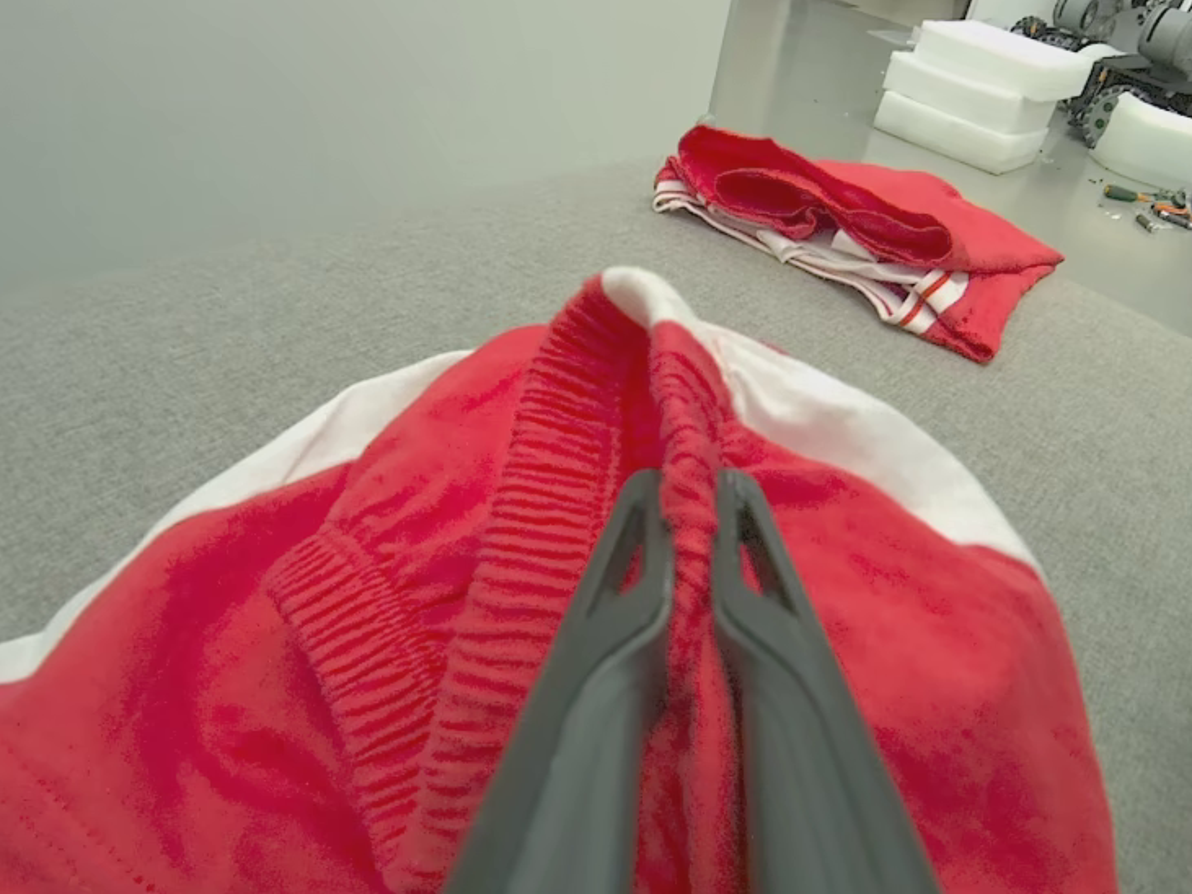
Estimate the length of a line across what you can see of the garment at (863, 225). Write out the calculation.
Physical span ≈ 19.0 cm
Edges: (684, 137), (1017, 302)
Apparent span = √((1017 - 684)² + (302 - 137)²) = 372 px
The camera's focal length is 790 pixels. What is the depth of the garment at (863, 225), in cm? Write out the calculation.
Distance = focal length × physical span / apparent span = 790 × 19.0 / 372 = 40.3 cm
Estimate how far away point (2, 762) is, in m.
0.126
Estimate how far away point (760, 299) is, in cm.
35.6
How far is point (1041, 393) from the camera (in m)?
0.344
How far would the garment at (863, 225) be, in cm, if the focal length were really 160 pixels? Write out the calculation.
Distance = focal length × physical span / apparent span = 160 × 19.0 / 372 = 8.2 cm
